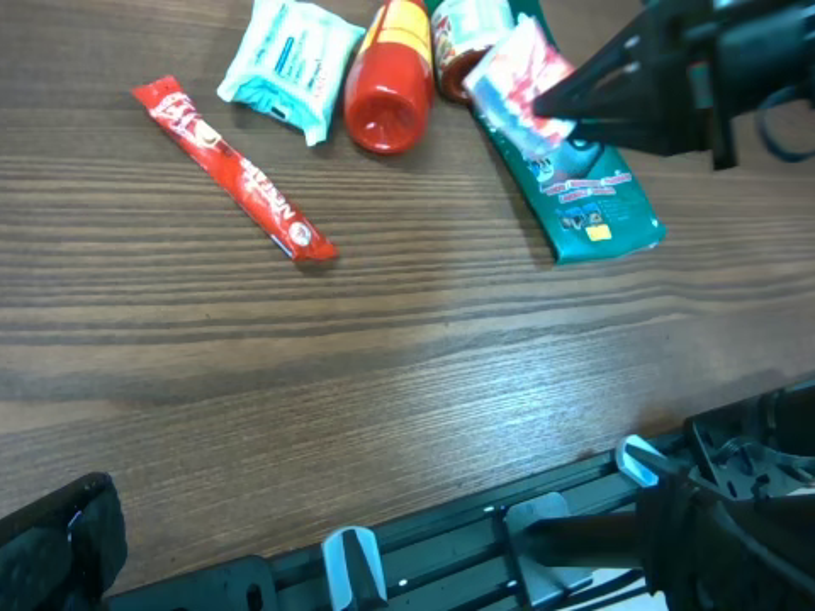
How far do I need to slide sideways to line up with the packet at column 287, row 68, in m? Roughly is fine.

0.07 metres left

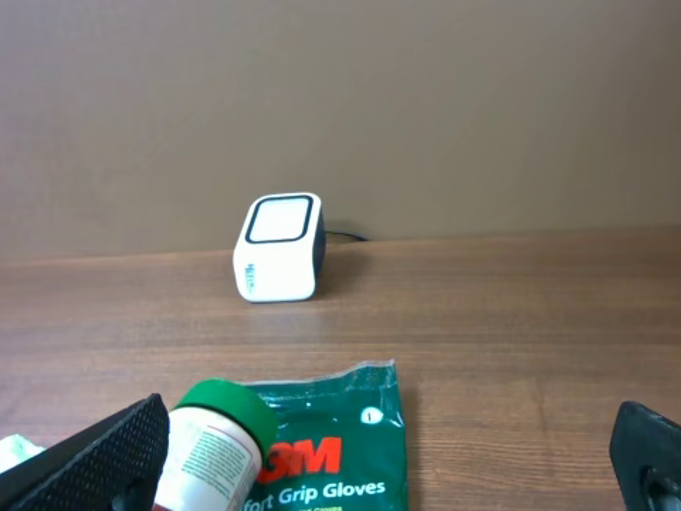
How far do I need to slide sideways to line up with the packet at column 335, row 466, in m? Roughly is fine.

0.04 metres left

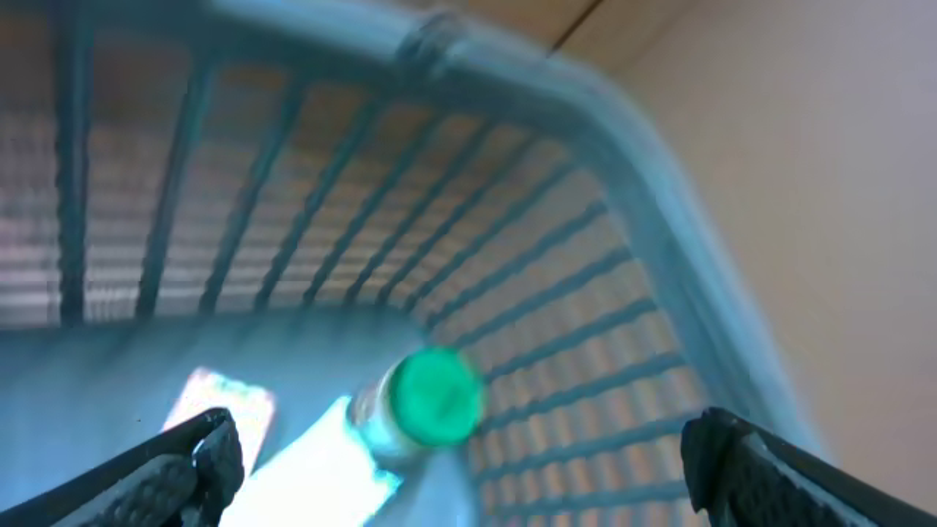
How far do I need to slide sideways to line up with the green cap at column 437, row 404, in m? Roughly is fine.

0.02 metres left

